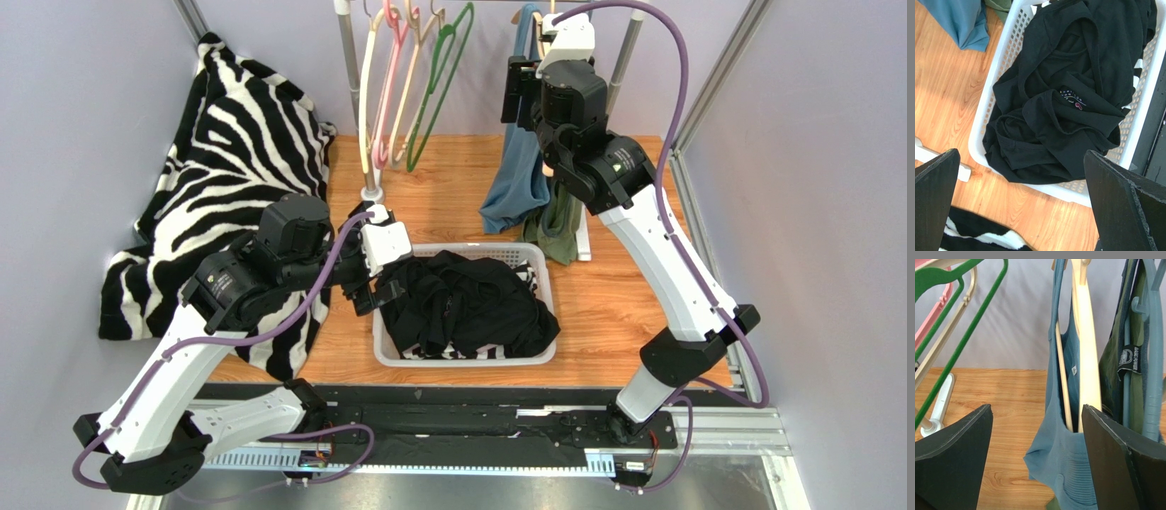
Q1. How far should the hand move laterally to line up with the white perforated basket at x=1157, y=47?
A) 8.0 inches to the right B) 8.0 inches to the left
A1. A) 8.0 inches to the right

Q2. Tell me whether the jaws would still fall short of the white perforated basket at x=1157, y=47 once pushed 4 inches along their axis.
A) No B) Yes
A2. B) Yes

